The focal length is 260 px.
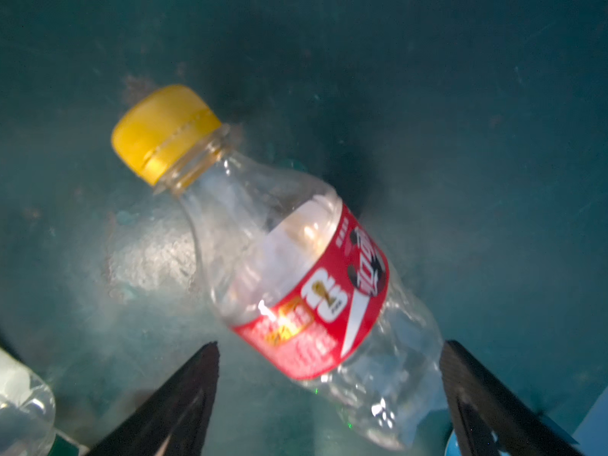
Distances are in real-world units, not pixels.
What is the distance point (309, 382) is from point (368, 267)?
0.045 metres

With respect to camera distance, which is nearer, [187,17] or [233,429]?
[187,17]

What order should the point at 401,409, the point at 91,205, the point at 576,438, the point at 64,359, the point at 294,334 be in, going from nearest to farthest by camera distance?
the point at 294,334 < the point at 401,409 < the point at 91,205 < the point at 64,359 < the point at 576,438

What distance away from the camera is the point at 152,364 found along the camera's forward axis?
18.9 cm

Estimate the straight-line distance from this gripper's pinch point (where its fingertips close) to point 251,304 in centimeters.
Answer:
3.5

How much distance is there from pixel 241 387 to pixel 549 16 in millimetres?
256

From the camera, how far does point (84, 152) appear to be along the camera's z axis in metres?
0.121

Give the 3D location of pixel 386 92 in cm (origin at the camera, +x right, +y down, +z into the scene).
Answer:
(3.5, -5.3, 10.1)

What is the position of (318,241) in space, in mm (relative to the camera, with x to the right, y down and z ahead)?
(5, 4, 80)

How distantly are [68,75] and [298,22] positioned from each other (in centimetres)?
9.4

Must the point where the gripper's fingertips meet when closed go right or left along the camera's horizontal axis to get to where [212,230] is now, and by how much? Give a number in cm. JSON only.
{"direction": "left", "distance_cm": 3.8}

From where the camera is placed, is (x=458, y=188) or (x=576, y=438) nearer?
(x=458, y=188)

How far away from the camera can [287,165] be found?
11.8cm

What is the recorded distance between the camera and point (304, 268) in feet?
0.258

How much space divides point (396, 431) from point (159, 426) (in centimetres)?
9.1

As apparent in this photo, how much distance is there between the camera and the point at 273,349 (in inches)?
3.38

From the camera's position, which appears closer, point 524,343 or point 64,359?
point 524,343

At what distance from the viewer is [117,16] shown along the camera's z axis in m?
0.096

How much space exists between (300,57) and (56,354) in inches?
9.01

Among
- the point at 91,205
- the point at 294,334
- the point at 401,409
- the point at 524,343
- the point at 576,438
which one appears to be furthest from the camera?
the point at 576,438

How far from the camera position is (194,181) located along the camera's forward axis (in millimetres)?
87

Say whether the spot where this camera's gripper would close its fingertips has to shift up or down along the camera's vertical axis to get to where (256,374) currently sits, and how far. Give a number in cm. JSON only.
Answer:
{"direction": "down", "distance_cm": 5.2}

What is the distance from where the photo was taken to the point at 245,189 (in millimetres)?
87

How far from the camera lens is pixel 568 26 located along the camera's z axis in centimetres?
8.6

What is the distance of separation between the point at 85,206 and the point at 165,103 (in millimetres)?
87

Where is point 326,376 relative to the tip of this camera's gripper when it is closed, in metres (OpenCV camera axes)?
(0.002, 0.007, 0.001)

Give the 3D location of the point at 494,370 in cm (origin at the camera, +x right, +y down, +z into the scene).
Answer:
(13.8, 9.6, 18.0)
